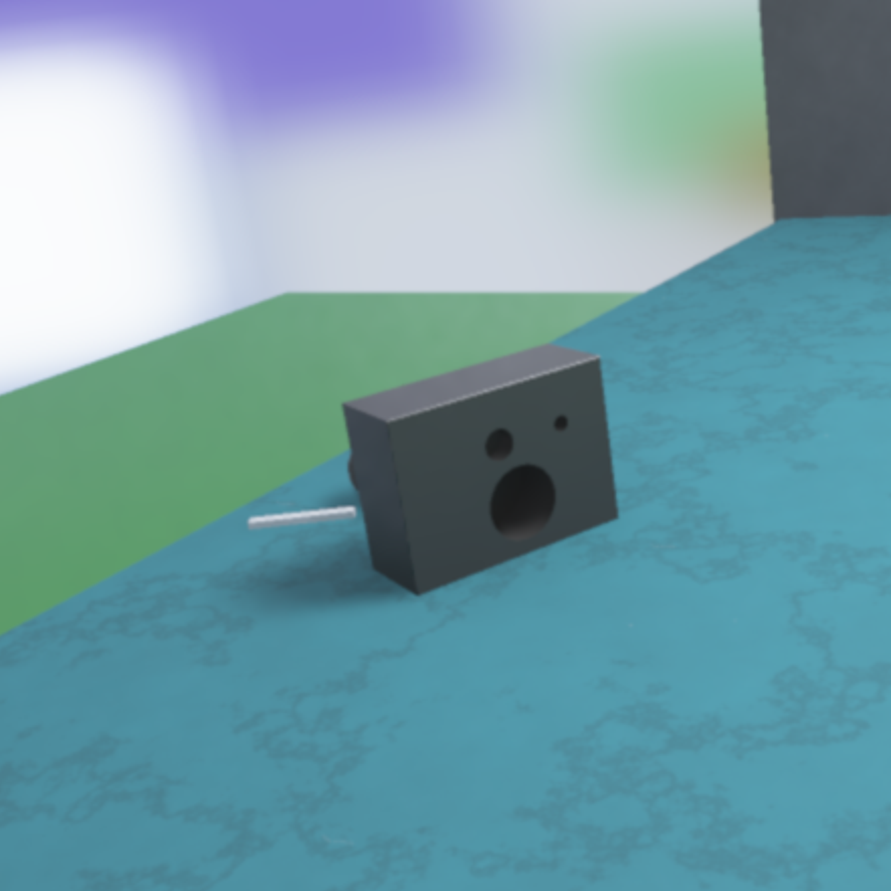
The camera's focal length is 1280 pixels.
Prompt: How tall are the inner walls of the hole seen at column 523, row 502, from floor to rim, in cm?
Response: 4

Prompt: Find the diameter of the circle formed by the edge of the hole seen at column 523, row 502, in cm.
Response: 5

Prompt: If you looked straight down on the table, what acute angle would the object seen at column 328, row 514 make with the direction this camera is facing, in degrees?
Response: 81

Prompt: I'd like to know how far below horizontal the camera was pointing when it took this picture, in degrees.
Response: 18

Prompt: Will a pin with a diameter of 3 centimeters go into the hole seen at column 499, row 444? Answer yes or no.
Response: no

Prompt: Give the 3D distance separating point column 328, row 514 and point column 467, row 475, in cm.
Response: 18

